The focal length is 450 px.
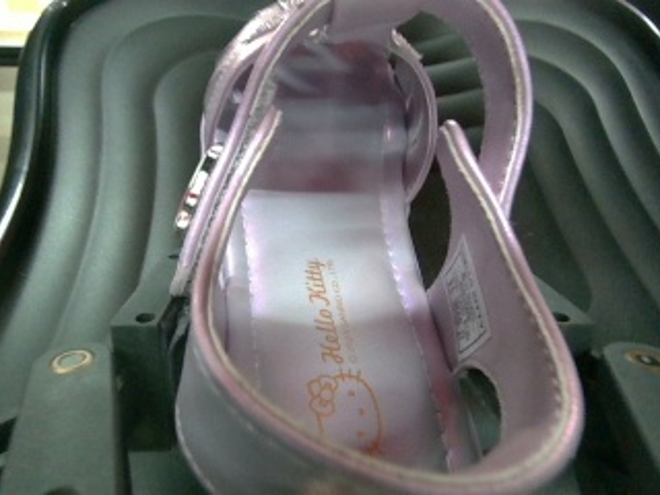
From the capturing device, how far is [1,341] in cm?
11.3

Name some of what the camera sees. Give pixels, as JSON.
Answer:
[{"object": "lilac sandal", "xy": [347, 287]}]

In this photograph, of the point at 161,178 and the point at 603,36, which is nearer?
the point at 161,178

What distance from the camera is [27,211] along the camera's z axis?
133mm

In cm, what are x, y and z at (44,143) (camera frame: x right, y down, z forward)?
(-10.1, -3.7, 14.9)

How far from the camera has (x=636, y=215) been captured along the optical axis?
0.570 feet

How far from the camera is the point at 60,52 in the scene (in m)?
0.18

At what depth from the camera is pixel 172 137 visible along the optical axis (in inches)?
6.49

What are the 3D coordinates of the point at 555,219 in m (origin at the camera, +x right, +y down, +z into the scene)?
(0.085, -0.011, 0.177)

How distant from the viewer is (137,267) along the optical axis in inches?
5.31

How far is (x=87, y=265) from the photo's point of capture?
131 millimetres

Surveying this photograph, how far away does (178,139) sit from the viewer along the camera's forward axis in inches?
6.50

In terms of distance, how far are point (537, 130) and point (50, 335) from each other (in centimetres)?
19.9

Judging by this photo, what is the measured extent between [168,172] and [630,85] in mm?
199

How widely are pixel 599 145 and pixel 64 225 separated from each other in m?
0.20

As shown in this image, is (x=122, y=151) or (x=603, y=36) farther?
(x=603, y=36)

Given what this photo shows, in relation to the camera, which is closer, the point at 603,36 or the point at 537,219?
the point at 537,219

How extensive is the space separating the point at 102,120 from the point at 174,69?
0.04 meters
